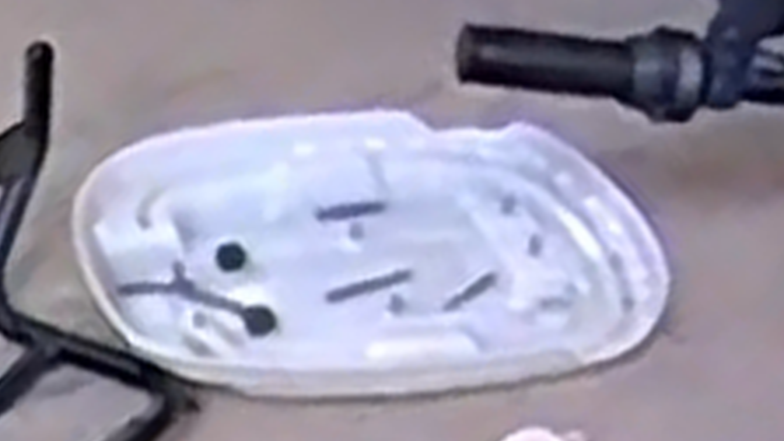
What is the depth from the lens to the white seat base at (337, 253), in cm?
145.3
